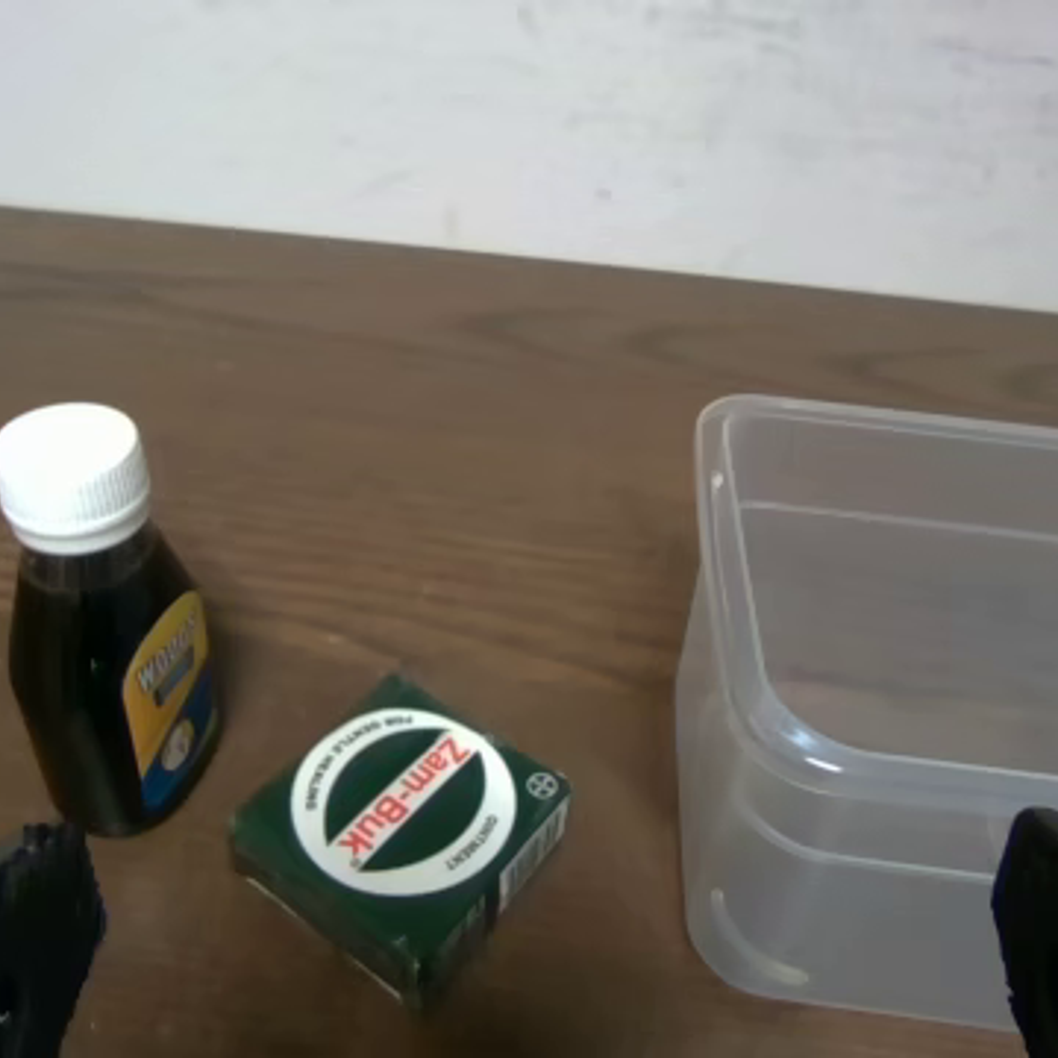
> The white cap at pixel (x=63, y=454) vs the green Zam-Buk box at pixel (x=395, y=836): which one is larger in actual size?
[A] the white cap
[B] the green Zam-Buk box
B
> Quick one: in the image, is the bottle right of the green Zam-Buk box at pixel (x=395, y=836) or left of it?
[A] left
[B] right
A
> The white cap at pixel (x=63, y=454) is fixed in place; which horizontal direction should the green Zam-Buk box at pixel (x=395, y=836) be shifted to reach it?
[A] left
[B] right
A
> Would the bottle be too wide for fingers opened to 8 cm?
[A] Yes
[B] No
B
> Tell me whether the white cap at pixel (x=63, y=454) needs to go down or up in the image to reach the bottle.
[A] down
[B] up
A
